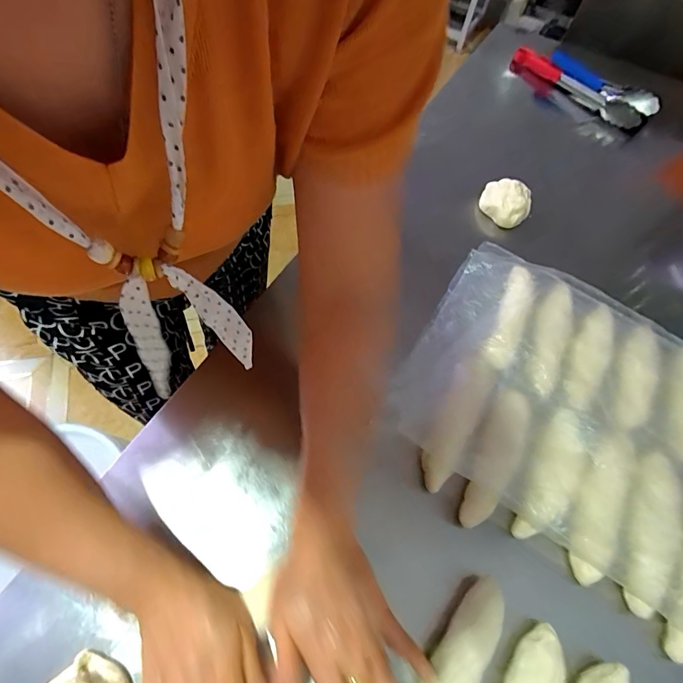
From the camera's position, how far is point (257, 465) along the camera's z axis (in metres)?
0.410

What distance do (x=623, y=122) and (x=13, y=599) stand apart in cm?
110.9

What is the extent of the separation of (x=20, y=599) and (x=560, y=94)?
1.101m

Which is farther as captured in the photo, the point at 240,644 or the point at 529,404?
the point at 529,404

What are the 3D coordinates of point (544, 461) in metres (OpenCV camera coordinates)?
(0.205, 0.122, 0.413)

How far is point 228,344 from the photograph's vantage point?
28.1 cm

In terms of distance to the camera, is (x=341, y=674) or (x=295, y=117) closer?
(x=295, y=117)

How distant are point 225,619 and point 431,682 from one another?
0.555 ft

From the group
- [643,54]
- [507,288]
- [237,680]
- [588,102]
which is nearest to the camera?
[237,680]

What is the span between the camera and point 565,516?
0.393 metres

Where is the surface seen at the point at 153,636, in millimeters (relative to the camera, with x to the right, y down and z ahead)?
(-146, 227, 298)

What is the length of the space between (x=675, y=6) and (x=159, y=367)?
1.343 metres

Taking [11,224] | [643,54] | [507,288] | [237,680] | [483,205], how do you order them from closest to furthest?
[11,224], [237,680], [507,288], [483,205], [643,54]

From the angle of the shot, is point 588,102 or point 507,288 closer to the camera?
point 507,288

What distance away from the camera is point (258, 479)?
1.326ft

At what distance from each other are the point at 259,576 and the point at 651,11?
1.476m

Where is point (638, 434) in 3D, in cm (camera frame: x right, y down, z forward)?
(32.5, 10.2, 45.0)

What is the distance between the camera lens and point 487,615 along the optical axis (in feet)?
1.129

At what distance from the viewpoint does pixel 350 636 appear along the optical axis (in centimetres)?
30.6

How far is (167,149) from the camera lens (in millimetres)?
183

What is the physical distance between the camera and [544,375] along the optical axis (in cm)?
46.1

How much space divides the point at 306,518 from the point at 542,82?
3.016ft

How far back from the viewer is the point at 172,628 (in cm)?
29.7
